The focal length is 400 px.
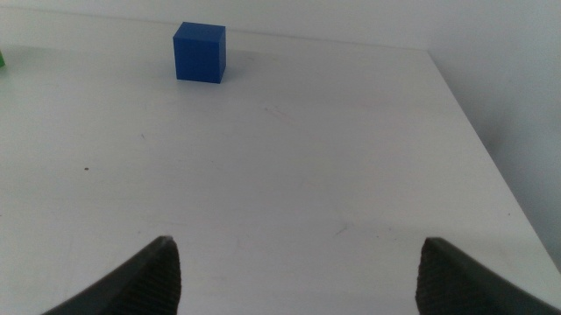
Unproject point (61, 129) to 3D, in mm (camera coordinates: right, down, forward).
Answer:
(-201, -28, 375)

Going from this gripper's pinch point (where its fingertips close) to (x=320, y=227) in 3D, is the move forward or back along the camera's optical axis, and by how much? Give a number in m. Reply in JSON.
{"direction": "forward", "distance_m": 0.190}

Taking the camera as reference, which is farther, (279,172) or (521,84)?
(521,84)

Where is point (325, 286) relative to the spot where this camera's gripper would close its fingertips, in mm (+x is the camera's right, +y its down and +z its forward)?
(27, 54, 149)

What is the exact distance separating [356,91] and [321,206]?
0.22 metres

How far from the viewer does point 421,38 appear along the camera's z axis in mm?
605

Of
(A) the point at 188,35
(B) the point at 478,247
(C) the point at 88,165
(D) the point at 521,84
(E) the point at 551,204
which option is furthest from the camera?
(D) the point at 521,84

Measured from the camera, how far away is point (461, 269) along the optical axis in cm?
9.4

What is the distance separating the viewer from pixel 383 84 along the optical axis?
20.39 inches

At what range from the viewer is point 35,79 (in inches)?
17.45

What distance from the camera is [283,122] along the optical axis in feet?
1.39

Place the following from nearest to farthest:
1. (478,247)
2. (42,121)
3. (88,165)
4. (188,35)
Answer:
(478,247) → (88,165) → (42,121) → (188,35)

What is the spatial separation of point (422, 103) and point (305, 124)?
16.3cm

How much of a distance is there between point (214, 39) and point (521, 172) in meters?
0.45

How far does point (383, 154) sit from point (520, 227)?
0.13 meters

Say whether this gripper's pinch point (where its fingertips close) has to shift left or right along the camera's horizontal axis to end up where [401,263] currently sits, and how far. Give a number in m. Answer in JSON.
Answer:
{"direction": "right", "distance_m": 0.085}

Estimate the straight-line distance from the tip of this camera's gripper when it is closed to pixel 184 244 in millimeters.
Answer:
183

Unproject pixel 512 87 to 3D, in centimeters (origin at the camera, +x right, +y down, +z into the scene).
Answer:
(36.0, -10.9, 60.3)

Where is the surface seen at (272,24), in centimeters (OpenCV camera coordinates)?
(-0.4, -20.6, 60.2)

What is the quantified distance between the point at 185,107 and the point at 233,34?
0.22 meters

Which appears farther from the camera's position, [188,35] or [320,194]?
[188,35]

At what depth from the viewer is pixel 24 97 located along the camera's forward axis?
16.23 inches

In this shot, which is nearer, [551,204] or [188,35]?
[188,35]

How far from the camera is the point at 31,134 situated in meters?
0.37

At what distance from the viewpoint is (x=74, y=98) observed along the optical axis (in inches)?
16.54

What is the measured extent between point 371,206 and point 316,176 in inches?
2.19

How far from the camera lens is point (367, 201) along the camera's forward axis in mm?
338
